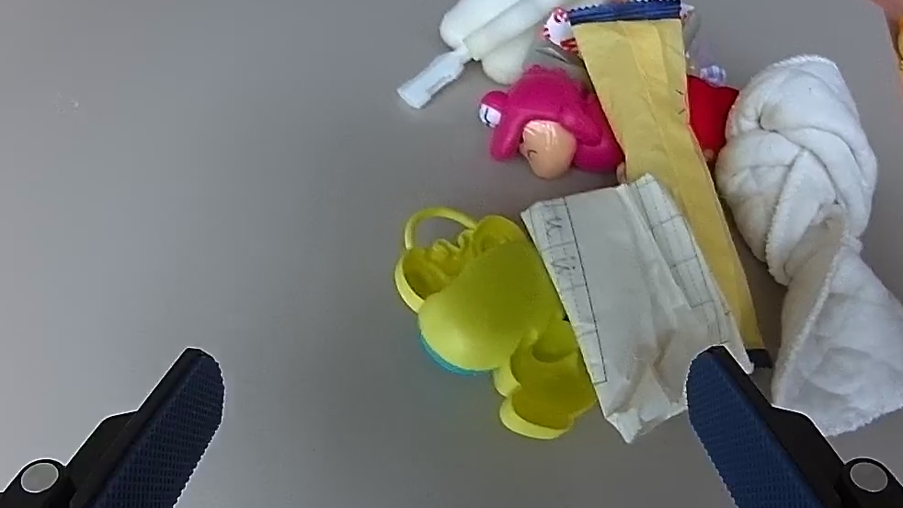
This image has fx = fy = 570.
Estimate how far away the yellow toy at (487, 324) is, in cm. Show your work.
Physical span ≈ 4.0 cm
Opposite edges: (430, 353), (555, 291)
Apparent span = sqrt((555 - 430)^2 + (353 - 291)^2) = 140 px
Depth = focal length * physical span / apparent span = 570 * 4.0 / 140 = 16.3 cm
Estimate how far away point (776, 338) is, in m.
0.18
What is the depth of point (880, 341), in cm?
15.3
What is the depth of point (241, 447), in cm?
15.3
